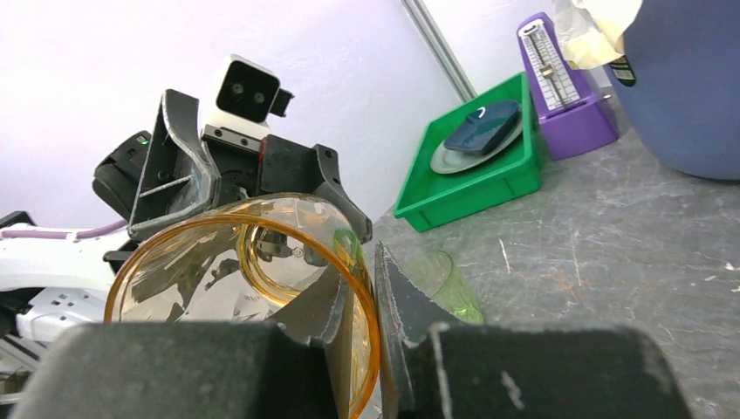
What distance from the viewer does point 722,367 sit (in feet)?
0.885

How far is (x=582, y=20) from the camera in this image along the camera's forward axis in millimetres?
309

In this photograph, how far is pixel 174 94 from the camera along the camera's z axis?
0.243m

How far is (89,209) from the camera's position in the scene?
66.3 cm

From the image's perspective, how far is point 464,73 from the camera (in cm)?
91.8

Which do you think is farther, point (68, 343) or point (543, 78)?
point (543, 78)

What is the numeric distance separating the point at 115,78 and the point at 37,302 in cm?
40.7

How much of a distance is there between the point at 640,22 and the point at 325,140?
61.3 centimetres

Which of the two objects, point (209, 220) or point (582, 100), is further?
point (582, 100)

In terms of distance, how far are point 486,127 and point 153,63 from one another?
2.061 ft

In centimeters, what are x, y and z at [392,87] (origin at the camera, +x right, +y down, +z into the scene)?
(5.6, -28.5, 87.9)

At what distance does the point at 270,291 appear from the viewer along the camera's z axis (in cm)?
15.6

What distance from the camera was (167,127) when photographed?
223 mm

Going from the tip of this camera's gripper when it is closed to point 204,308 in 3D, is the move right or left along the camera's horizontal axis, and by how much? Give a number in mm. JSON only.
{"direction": "left", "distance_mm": 62}

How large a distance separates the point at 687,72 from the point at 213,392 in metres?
0.413

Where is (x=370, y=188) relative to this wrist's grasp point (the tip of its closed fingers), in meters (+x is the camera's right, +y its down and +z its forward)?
(0.007, -0.069, 0.742)

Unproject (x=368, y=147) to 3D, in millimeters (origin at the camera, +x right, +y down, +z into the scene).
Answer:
(1, -144, 876)

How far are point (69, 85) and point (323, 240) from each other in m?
0.738

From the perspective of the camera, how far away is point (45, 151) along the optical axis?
2.056ft

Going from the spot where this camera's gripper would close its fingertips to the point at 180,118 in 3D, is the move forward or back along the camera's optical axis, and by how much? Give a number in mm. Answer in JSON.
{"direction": "forward", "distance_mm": 85}

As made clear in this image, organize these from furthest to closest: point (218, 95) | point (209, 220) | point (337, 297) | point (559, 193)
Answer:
1. point (559, 193)
2. point (218, 95)
3. point (209, 220)
4. point (337, 297)

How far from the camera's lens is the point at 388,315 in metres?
0.081

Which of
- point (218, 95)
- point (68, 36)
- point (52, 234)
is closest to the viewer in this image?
point (218, 95)

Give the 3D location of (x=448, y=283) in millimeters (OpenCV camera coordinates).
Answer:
(82, 75, 384)

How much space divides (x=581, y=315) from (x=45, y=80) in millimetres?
840

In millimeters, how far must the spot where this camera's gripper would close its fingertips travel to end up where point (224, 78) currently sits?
209

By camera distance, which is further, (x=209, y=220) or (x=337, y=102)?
(x=337, y=102)
